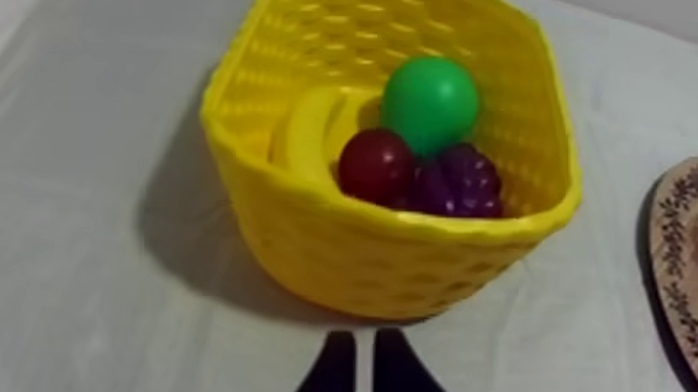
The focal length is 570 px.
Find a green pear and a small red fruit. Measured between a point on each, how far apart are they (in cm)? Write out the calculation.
Green pear: pixel (430, 101), depth ≈ 35.4 cm
Small red fruit: pixel (376, 165), depth ≈ 32.6 cm
Difference in the image plane ≈ 5.6 cm
Depth difference = 35.4 − 32.6 = 2.8 cm
Distance = √(difference in the image plane² + depth difference²) = √(5.6² + 2.8²) = 6.3 cm
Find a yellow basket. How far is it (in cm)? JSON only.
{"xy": [300, 238], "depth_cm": 24.6}
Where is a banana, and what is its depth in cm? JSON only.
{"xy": [308, 128], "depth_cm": 37.9}
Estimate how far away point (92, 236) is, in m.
0.322
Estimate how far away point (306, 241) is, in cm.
24.6
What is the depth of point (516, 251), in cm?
24.3
